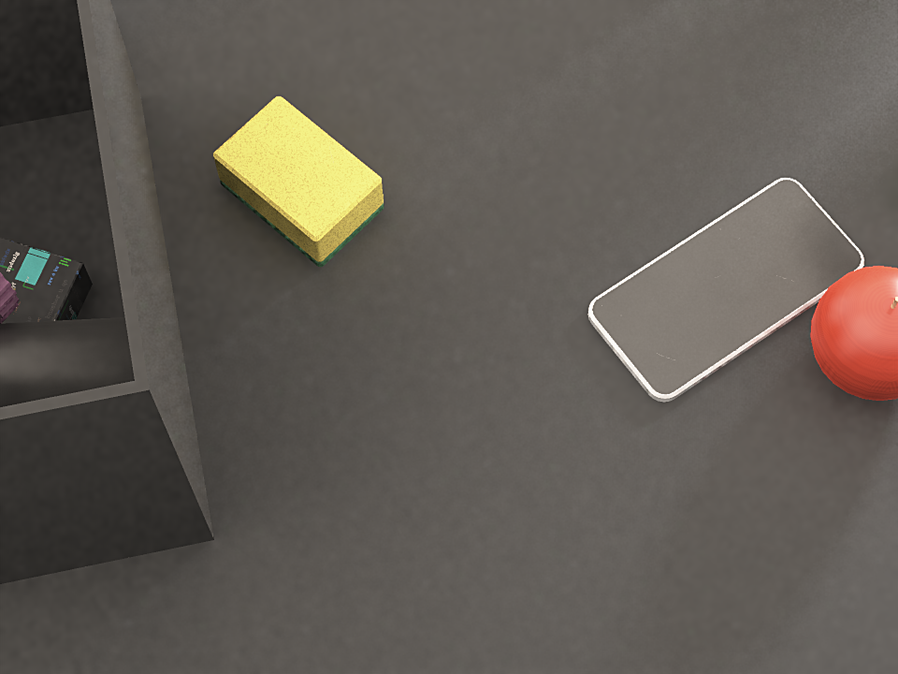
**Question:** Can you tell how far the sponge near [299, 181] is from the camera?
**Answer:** About 103.5 cm from the camera.

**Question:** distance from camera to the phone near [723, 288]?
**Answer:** 103.4 cm.

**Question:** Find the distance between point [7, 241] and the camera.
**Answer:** Around 102.5 cm.

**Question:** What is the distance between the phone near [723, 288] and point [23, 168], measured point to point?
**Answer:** 43.5 cm

